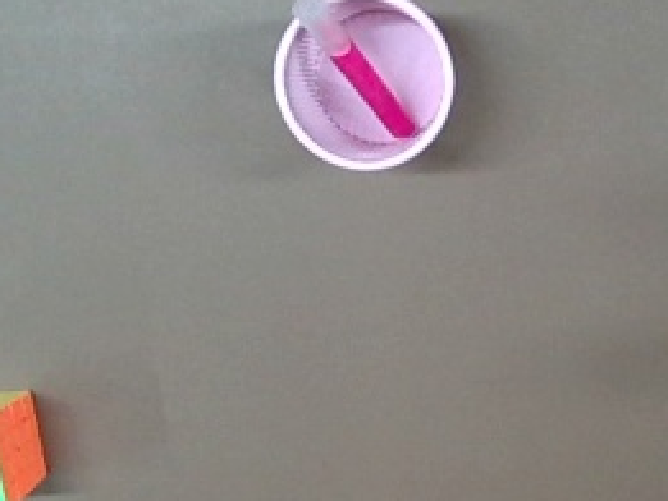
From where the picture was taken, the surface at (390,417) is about 64.5 centimeters away.
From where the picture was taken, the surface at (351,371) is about 64.2 centimeters away.
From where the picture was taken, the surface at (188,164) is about 63.3 centimeters away.
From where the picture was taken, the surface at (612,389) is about 62.1 centimeters away.
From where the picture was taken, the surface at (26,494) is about 68.9 centimeters away.
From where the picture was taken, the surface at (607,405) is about 62.3 centimeters away.
